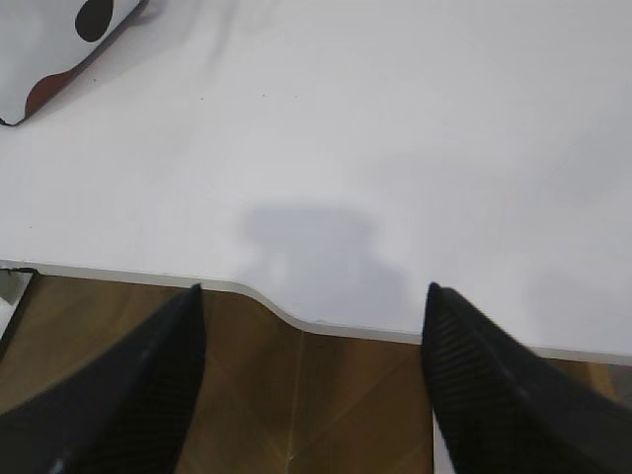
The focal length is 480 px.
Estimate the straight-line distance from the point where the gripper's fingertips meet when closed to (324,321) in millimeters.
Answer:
212

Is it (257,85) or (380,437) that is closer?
(257,85)

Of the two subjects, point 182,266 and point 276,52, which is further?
point 276,52

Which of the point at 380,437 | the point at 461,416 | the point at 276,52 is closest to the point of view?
the point at 461,416

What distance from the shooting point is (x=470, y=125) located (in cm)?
43.6

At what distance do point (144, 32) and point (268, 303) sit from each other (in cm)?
32.1

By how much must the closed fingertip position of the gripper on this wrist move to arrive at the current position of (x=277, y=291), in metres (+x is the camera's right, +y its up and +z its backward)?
(-0.027, -0.026, -0.218)

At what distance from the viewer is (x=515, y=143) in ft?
1.40

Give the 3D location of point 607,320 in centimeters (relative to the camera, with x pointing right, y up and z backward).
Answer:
(19.9, -7.0, -33.6)

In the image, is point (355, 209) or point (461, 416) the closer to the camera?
point (461, 416)

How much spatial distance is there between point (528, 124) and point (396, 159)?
13.1cm

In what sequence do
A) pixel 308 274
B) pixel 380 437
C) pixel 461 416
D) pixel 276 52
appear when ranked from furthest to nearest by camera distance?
pixel 380 437 → pixel 276 52 → pixel 308 274 → pixel 461 416

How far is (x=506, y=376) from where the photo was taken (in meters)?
0.08

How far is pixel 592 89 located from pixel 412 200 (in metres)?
0.23

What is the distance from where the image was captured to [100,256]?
0.35 meters

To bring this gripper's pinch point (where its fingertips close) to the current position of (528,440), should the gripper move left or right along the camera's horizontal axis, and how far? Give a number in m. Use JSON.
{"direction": "right", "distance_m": 0.031}

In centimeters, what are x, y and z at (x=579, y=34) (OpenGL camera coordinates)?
(27.6, 19.6, -51.8)

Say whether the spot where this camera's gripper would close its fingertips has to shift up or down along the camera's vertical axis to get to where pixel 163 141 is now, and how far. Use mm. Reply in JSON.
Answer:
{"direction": "up", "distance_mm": 91}

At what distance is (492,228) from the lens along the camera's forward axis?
1.231 ft

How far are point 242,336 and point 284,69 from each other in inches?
32.68

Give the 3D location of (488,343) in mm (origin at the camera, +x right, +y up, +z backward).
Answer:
(32, -23, -90)

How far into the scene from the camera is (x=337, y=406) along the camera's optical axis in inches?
43.08

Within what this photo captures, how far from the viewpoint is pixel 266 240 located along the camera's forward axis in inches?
14.25

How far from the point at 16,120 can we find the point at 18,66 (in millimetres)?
47

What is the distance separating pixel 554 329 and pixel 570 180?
0.14 metres

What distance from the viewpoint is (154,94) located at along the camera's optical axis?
44.4 cm

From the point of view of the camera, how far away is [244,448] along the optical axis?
3.372ft
